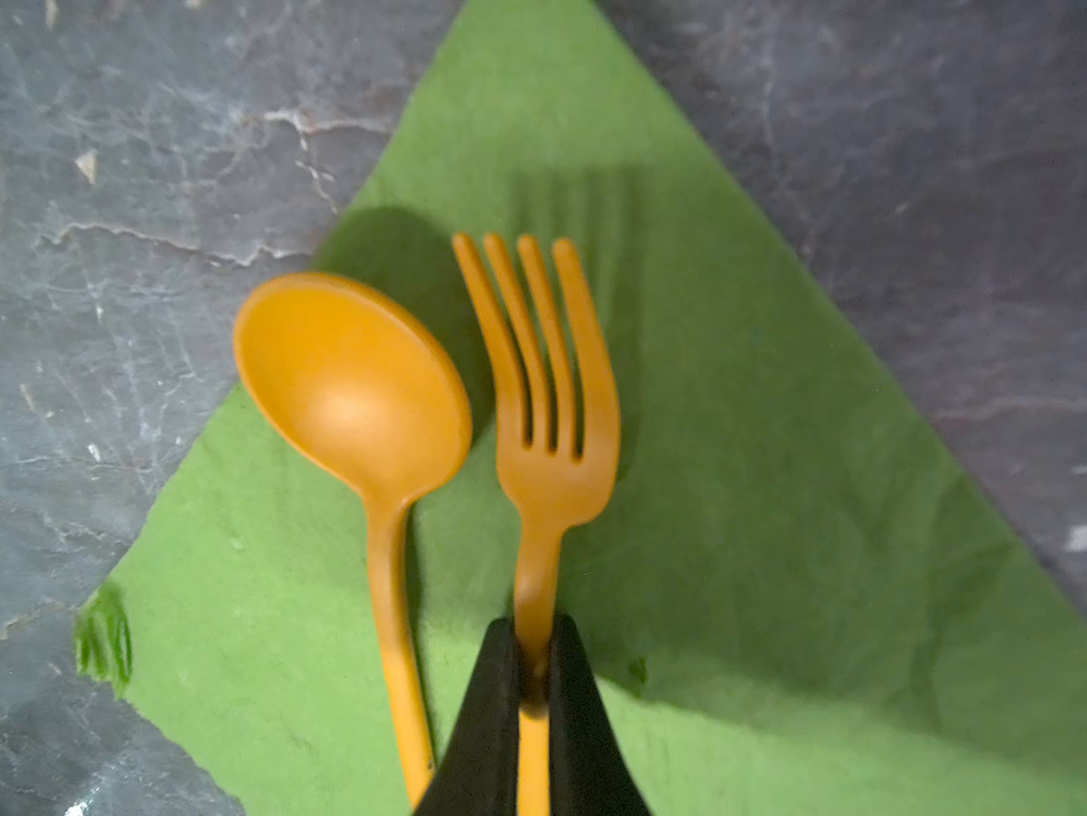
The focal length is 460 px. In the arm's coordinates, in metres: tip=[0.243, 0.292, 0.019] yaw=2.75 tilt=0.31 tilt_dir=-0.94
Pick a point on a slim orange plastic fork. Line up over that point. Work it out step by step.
Slim orange plastic fork: pixel (557, 460)
Where the gripper would land: (533, 637)
Offset right in the picture ≈ 0.005 m
Offset up in the picture ≈ 0.041 m
Picture right, in the arm's axes = (cos(yaw), sin(yaw)) = (cos(2.75), sin(2.75)) = (-0.924, 0.382)
Picture up, in the arm's axes = (-sin(yaw), cos(yaw)) = (-0.382, -0.924)
Move = offset right × picture right + offset up × picture up = 0.005 × (-0.924, 0.382) + 0.041 × (-0.382, -0.924) = (-0.020, -0.036) m
Goal = tip + move = (0.243, 0.292) + (-0.020, -0.036) = (0.223, 0.256) m
Distance to move = √((-0.020)² + (-0.036)²) = 0.041 m
Lined up before the move (within 0.02 m)? 0.041 ≥ 0.02, so no
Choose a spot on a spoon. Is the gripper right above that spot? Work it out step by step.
Spoon: pixel (349, 375)
Where the gripper would land: (533, 637)
Offset right in the picture ≈ -0.030 m
Offset up in the picture ≈ 0.055 m
Picture right, in the arm's axes = (cos(yaw), sin(yaw)) = (cos(2.75), sin(2.75)) = (-0.924, 0.382)
Picture up, in the arm's axes = (-sin(yaw), cos(yaw)) = (-0.382, -0.924)
Move = offset right × picture right + offset up × picture up = -0.030 × (-0.924, 0.382) + 0.055 × (-0.382, -0.924) = (0.007, -0.062) m
Goal = tip + move = (0.243, 0.292) + (0.007, -0.062) = (0.250, 0.230) m
Distance to move = √(0.007² + (-0.062)²) = 0.062 m
Lined up (within 0.02 m)? 0.062 ≥ 0.02, so no
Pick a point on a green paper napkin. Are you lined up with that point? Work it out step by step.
Green paper napkin: pixel (842, 653)
Where the gripper would land: (533, 637)
Offset right in the picture ≈ 0.056 m
Offset up in the picture ≈ 0.011 m, after correcting for the viewing angle (in raw pixels, the point is below the landing spot)
Picture right, in the arm's axes = (cos(yaw), sin(yaw)) = (cos(2.75), sin(2.75)) = (-0.924, 0.382)
Picture up, in the arm's axes = (-sin(yaw), cos(yaw)) = (-0.382, -0.924)
Move = offset right × picture right + offset up × picture up = 0.056 × (-0.924, 0.382) + 0.011 × (-0.382, -0.924) = (-0.056, 0.011) m
Goal = tip + move = (0.243, 0.292) + (-0.056, 0.011) = (0.187, 0.303) m
Distance to move = √((-0.056)² + 0.011²) = 0.057 m
Lined up (within 0.02 m)? 0.057 ≥ 0.02, so no
